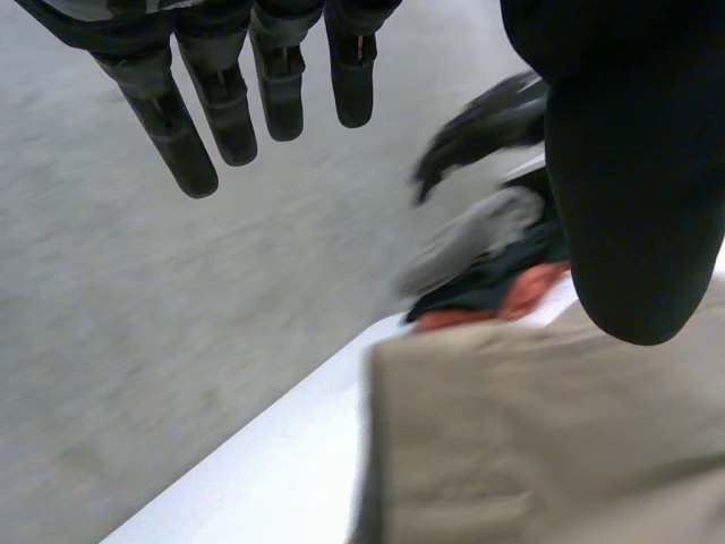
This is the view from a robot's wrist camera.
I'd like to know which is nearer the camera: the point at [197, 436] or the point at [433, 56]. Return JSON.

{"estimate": "point at [197, 436]"}

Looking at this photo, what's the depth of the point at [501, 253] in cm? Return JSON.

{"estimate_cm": 64.8}

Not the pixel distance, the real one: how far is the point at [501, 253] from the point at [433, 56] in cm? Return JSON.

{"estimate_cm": 119.6}

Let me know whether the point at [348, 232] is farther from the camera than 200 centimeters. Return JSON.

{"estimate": false}

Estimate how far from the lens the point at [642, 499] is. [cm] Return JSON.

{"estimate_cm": 26.3}

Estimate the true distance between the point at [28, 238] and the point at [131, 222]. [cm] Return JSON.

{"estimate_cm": 13.5}

